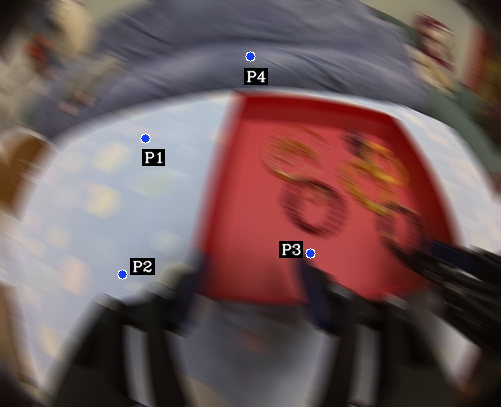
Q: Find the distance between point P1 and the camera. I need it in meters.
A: It's roughly 0.269 m from the lens.
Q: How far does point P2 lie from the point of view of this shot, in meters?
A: I'd estimate 0.151 m.
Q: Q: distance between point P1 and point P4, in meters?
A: roughly 0.653 m
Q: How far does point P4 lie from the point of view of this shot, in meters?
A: Looks like 0.637 m.
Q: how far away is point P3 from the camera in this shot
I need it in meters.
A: Approximately 0.161 m.
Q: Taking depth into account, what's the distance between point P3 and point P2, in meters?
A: Looks like 0.183 m.
